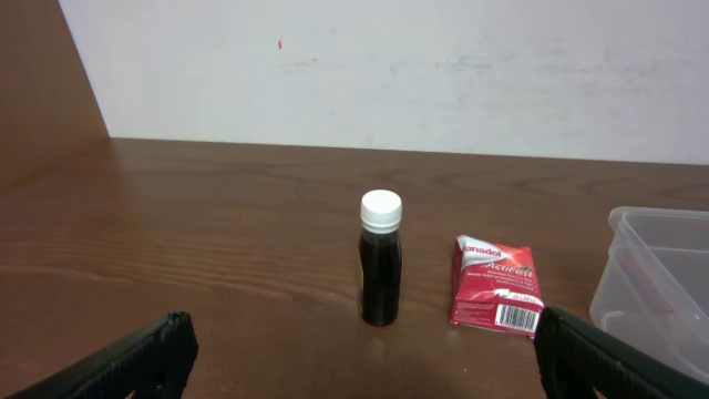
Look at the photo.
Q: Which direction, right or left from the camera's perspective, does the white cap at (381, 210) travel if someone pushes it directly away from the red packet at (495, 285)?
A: left
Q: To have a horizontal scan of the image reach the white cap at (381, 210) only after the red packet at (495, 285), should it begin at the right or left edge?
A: right
